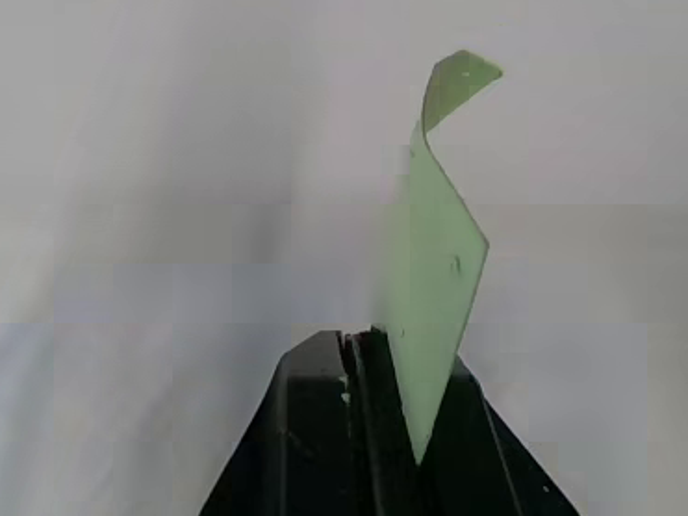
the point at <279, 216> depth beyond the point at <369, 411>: 15.7 cm.
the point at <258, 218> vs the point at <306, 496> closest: The point at <306, 496>.
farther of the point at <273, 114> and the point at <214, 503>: The point at <273, 114>.
